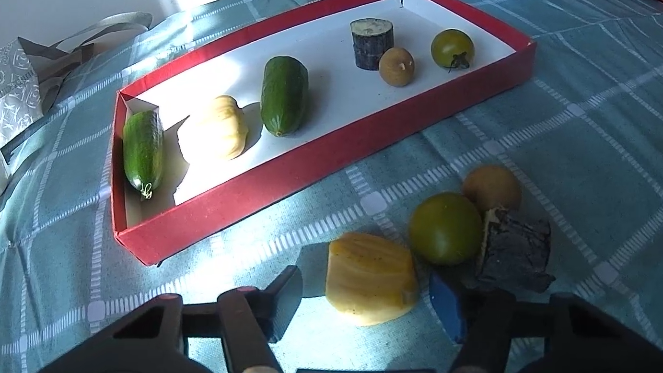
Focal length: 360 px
Reading this photo left to right like a line of text, which comes first, the cucumber at (285,77) or the green tomato at (453,51)?
Answer:
the cucumber
After a 180-degree roll of the camera about its lens axis, is the small brown fruit at (397,64) pictured to the left or right of the cucumber at (285,77)?
Answer:
left
